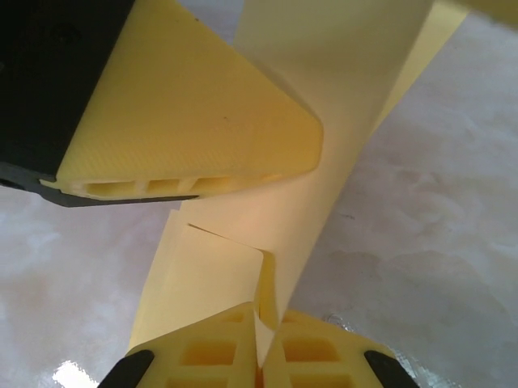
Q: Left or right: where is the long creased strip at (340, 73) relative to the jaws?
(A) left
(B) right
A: B
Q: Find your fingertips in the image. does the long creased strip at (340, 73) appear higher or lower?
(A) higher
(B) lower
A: A
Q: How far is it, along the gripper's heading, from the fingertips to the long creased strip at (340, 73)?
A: 0.7 inches
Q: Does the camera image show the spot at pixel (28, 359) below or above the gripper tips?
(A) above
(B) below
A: B
